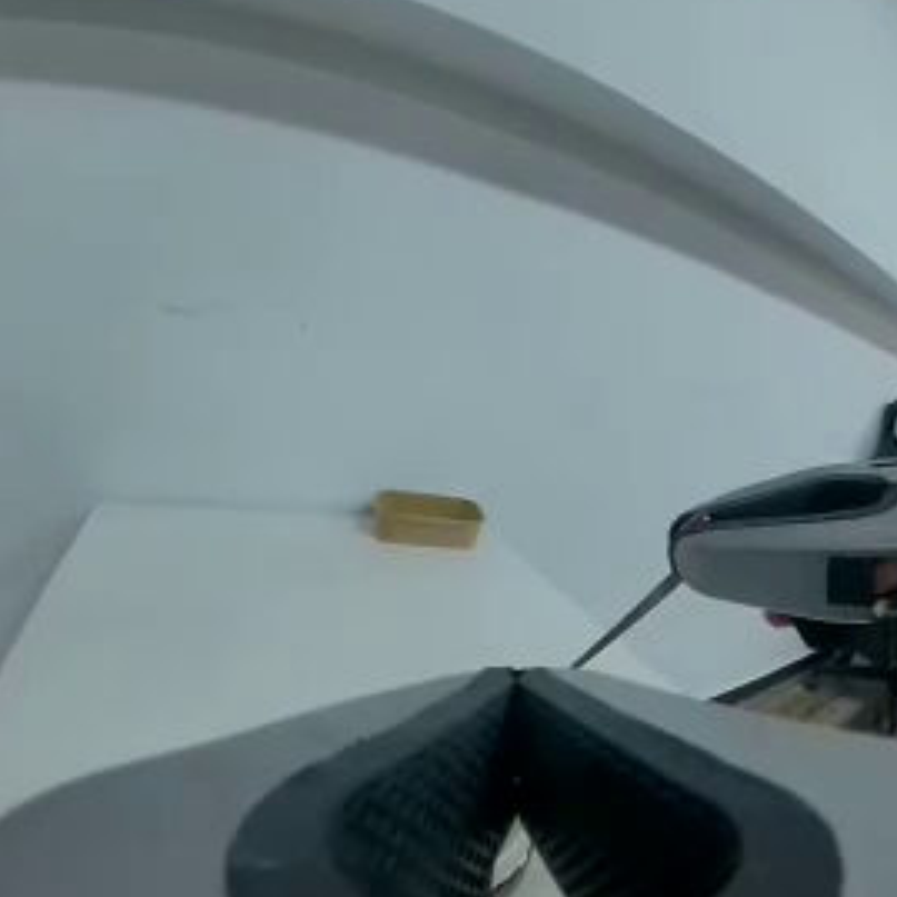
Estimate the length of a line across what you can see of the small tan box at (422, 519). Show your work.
True size: about 16.5 cm
Opposite edges: (373, 515), (483, 525)
Size in the image = sqrt((483 - 373)^2 + (525 - 515)^2) = 110 px
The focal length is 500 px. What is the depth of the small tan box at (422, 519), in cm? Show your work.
Distance = focal length * true size / size in the image = 500 * 16.5 / 110 = 75.0 cm
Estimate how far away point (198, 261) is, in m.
0.625
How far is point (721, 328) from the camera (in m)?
1.122
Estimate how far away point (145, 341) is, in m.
0.612
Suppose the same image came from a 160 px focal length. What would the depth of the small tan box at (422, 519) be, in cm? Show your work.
Distance = focal length * true size / size in the image = 160 * 16.5 / 110 = 24.0 cm
